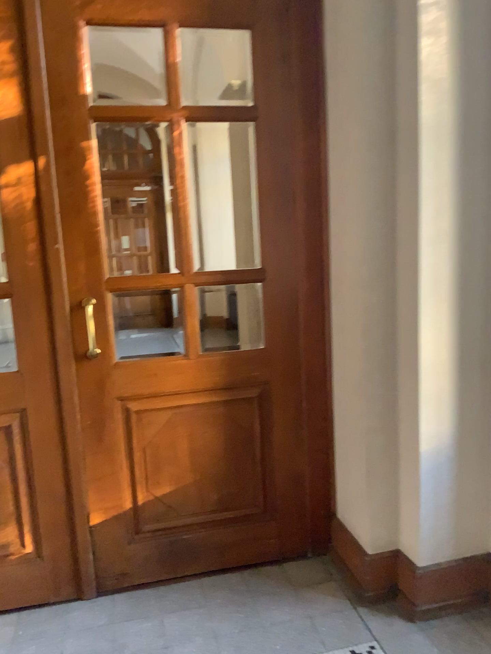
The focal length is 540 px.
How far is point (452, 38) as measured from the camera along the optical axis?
6.39 feet

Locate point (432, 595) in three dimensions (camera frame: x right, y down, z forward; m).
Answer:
(0.77, 1.13, 2.22)

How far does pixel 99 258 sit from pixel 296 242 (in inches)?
34.3

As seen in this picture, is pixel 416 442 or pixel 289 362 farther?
pixel 289 362

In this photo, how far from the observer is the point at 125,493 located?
2.47 meters

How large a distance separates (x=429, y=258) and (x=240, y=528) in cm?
155

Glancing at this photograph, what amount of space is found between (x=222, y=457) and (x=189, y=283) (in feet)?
2.76

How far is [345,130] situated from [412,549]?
5.74 feet

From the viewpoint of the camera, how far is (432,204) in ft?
6.63

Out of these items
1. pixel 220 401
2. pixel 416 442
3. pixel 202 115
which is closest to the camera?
pixel 416 442

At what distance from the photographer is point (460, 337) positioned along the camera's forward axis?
214cm

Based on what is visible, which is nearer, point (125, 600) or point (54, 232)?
point (54, 232)

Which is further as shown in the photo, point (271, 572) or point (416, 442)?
point (271, 572)

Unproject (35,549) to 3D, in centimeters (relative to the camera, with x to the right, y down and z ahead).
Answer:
(-92, 101, 239)

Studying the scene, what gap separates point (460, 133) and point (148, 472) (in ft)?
6.32

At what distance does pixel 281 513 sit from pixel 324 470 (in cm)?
30

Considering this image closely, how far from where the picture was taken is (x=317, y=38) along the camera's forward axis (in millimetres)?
2328

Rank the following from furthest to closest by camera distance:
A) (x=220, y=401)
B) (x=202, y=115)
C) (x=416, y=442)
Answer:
1. (x=220, y=401)
2. (x=202, y=115)
3. (x=416, y=442)

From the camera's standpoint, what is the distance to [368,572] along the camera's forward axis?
2.38 metres

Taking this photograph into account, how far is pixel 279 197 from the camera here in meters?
2.42

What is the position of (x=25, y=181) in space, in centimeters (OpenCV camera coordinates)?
(-88, -56, 218)

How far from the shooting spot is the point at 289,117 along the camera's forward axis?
2379 millimetres

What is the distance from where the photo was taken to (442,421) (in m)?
2.16
